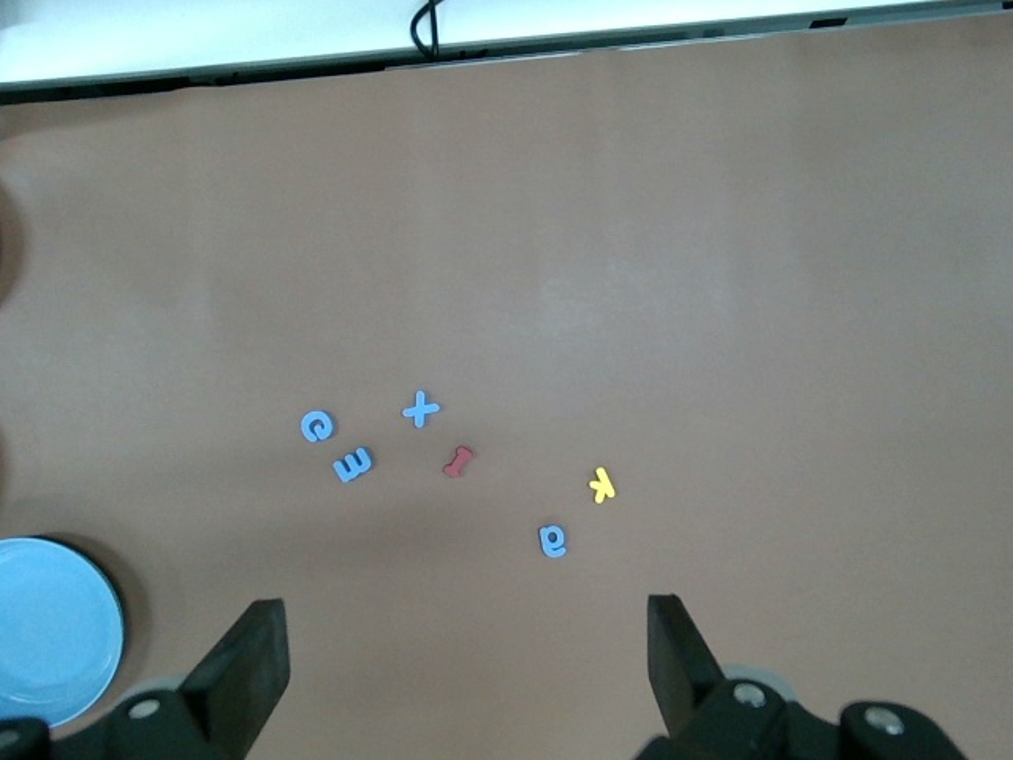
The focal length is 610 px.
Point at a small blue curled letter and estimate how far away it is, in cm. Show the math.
Location: (356, 463)
Opposite edges: (337, 474), (370, 455)
Apparent size = √((370 − 337)² + (474 − 455)²) = 38 px
True size ≈ 4.0 cm
Depth = focal length × true size / apparent size = 610 × 4.0 / 38 = 64.2 cm
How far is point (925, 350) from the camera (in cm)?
63.9
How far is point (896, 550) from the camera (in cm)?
64.5
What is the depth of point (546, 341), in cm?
63.6
